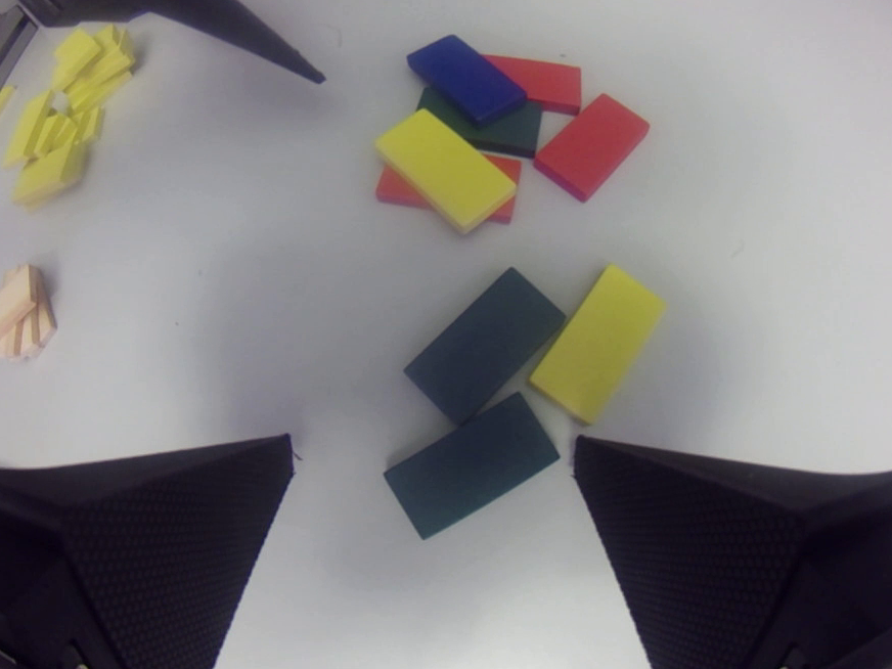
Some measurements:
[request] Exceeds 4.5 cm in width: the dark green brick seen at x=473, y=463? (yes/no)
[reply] No
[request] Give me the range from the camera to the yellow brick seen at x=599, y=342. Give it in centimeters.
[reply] Approximately 12.2 cm
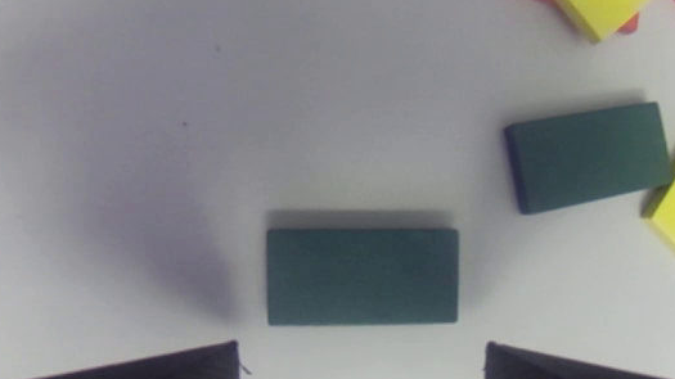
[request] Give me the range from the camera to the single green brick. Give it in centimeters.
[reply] Approximately 12.6 cm
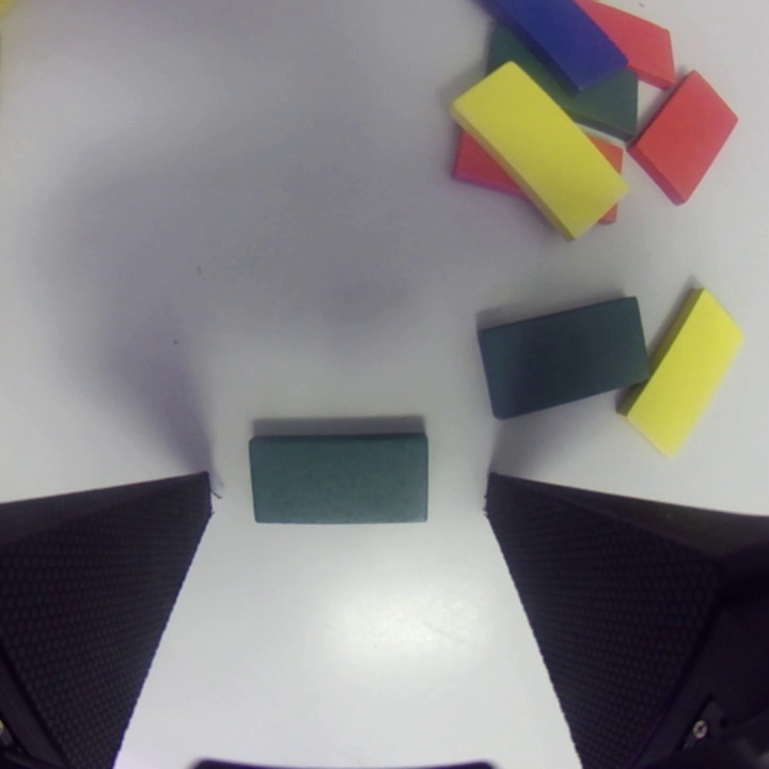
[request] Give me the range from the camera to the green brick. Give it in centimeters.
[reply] Approximately 11.1 cm
